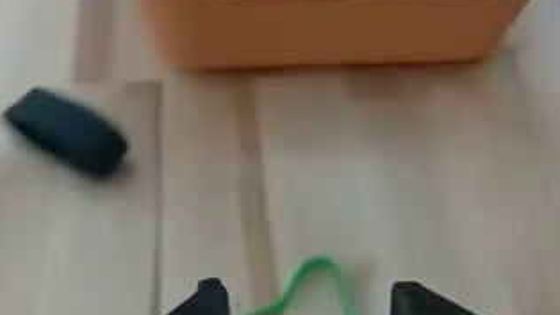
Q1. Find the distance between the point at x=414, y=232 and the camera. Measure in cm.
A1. 23.3 centimeters

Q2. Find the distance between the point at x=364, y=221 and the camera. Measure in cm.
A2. 23.4 centimeters

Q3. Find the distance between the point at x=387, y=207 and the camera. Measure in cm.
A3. 24.0 centimeters

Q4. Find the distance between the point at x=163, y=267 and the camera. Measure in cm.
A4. 21.5 centimeters

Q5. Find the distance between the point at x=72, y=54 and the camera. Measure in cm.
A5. 28.7 centimeters

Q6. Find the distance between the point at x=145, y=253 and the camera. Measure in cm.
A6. 21.8 centimeters

